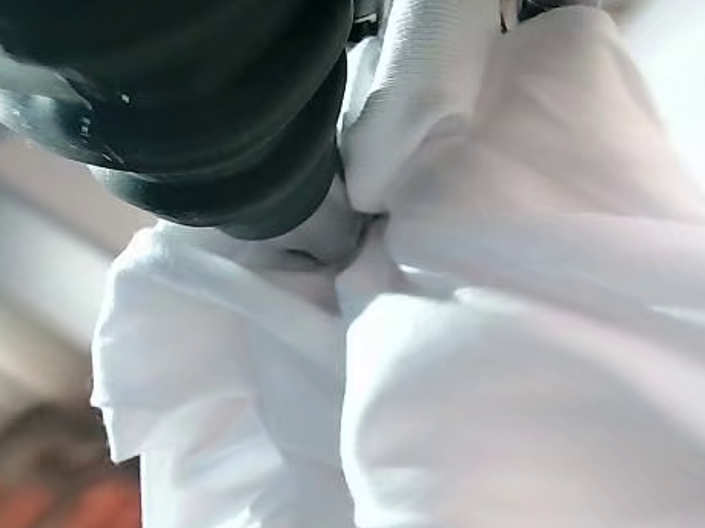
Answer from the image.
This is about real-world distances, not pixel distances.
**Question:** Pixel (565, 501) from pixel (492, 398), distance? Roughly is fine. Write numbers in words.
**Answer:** Two centimetres

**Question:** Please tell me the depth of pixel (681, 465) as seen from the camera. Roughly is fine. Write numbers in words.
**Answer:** Eight centimetres

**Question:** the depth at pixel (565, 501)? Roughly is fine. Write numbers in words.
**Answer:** Eight centimetres

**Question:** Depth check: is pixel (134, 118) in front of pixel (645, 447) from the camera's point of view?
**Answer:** Yes

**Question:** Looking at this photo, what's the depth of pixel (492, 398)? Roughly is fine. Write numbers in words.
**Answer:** Eight centimetres

